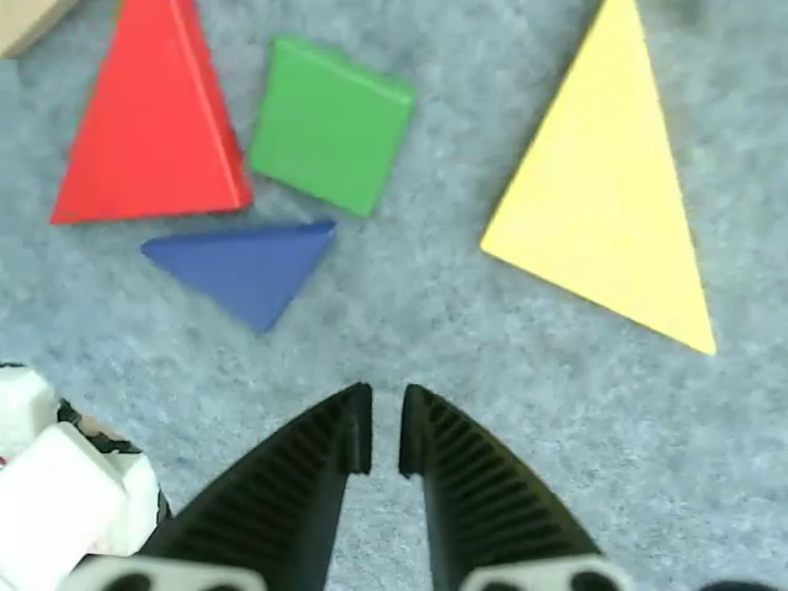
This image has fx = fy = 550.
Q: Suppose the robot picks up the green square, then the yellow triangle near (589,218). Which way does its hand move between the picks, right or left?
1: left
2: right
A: 2
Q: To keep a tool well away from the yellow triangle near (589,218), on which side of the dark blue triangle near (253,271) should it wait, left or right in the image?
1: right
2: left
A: 2
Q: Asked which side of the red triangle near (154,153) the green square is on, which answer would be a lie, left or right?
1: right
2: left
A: 2
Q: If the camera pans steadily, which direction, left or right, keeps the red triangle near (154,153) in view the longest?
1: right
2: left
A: 2
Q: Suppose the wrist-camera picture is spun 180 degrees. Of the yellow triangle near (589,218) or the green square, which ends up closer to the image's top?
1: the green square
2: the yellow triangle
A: 2
